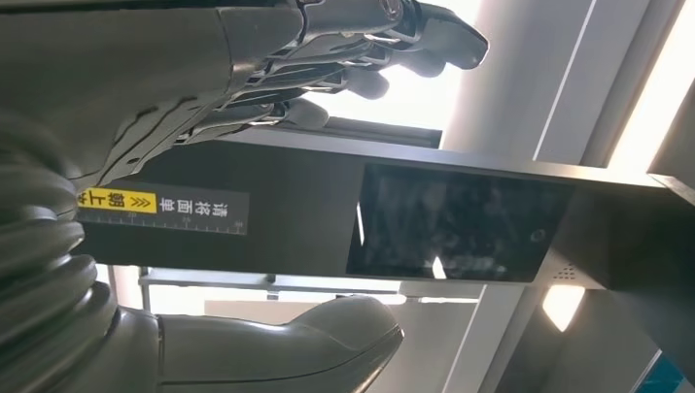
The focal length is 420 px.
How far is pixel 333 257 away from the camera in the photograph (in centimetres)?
39.6

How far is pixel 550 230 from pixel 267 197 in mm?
258

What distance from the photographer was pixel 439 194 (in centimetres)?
36.5

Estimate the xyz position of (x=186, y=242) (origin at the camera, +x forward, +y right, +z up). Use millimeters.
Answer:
(380, -144, -41)

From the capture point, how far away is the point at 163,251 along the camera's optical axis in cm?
38.4

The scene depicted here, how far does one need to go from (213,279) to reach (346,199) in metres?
1.309

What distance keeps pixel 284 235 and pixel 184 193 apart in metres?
0.092

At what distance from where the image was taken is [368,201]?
366 millimetres

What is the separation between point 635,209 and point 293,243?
307 mm

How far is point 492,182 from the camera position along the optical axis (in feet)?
1.177

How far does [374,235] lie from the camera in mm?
384

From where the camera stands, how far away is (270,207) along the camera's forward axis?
366 millimetres

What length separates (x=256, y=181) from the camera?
0.354 m

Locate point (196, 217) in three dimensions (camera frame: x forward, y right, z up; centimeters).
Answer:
(36.8, -13.0, -1.9)

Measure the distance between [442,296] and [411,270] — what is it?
135.5 centimetres

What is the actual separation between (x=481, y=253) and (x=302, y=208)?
0.571 feet

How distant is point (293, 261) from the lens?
39.7 cm

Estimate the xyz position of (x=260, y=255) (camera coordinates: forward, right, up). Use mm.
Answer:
(392, -80, -55)
